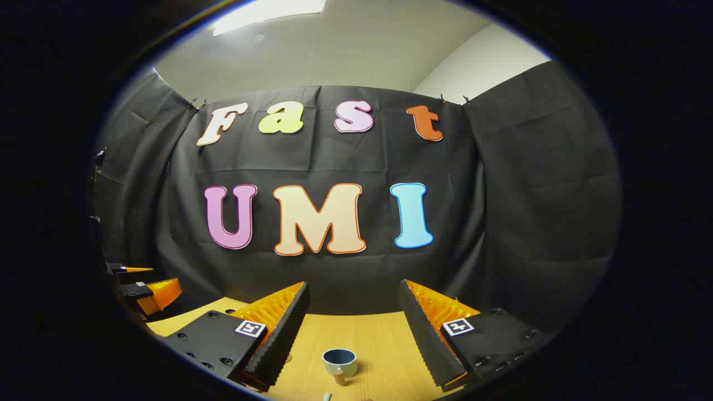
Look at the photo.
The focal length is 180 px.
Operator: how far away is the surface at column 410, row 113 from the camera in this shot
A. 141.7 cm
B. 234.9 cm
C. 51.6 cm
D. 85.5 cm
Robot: D
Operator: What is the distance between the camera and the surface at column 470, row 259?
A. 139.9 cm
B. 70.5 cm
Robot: B
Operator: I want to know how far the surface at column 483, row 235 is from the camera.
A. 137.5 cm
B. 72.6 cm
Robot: B
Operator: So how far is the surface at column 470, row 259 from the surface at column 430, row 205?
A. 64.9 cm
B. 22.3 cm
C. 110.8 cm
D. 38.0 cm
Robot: D
